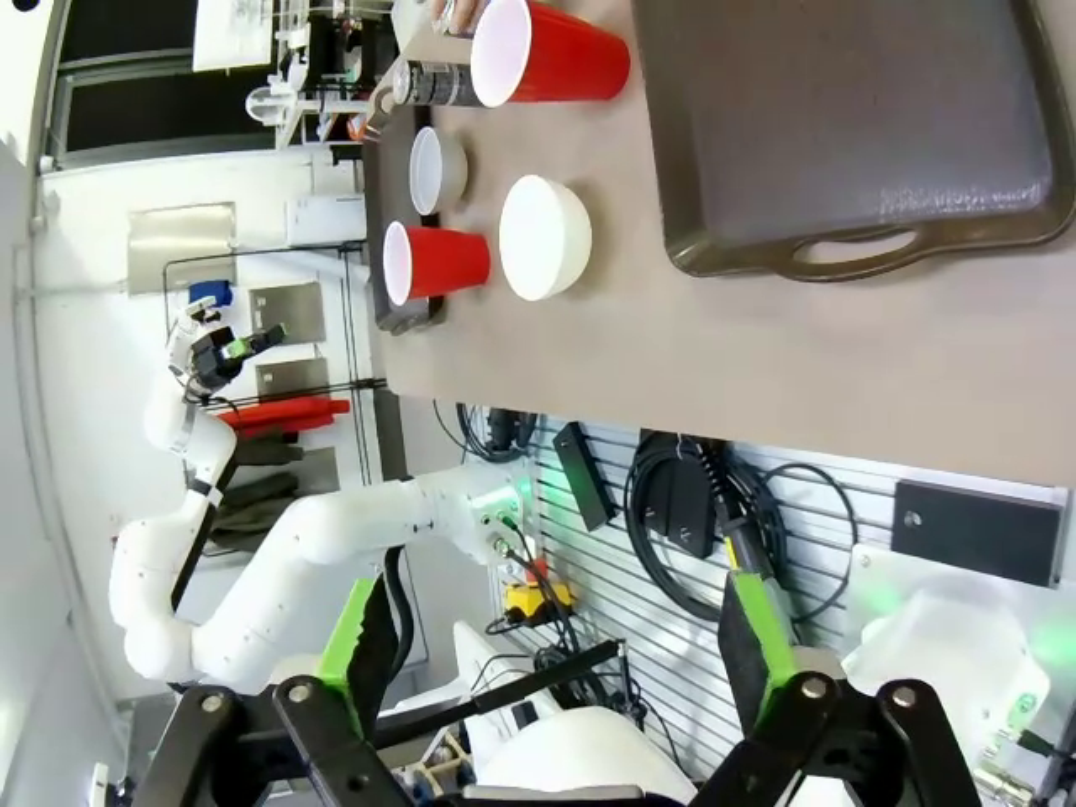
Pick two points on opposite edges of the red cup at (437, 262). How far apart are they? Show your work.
Physical size ~ 7.7 cm
Endpoints: (437, 229), (437, 295)
Size in pixels = 295 - 229 = 66 px
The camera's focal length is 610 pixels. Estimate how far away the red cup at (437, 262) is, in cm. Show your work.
Distance = focal length * physical size / size in pixels = 610 * 7.7 / 66 = 71.2 cm
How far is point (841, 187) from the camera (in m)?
0.311
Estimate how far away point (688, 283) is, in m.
0.444
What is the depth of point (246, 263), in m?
3.880
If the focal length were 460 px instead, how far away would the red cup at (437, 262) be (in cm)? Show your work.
Distance = focal length * physical size / size in pixels = 460 * 7.7 / 66 = 53.7 cm
